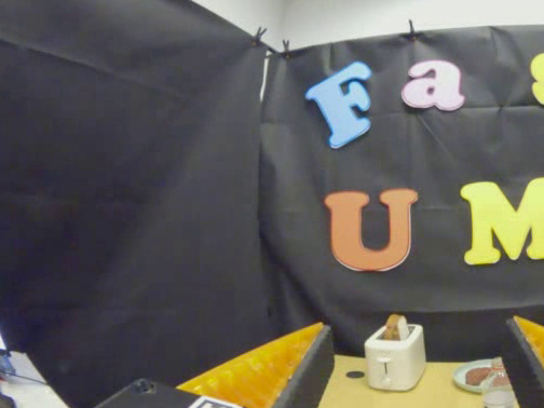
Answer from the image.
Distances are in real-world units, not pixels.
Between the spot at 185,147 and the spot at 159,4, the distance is 0.56m.
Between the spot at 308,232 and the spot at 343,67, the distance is 0.76m.
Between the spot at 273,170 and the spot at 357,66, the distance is 0.57m.
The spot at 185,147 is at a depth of 1.08m.
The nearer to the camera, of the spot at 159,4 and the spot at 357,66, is the spot at 159,4.
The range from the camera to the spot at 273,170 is 1.31m.
